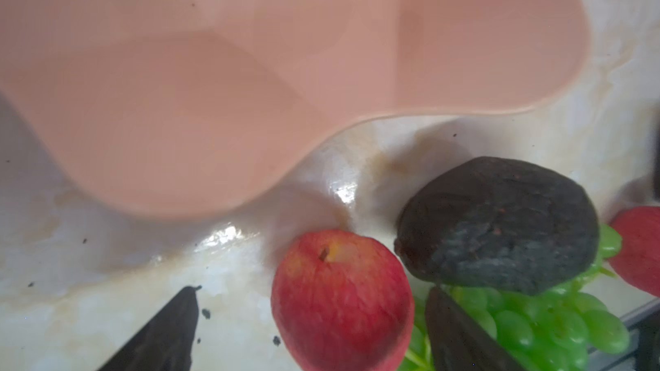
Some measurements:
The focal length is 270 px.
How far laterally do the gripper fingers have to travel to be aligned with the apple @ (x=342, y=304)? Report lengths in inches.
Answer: Right: 0.5 in
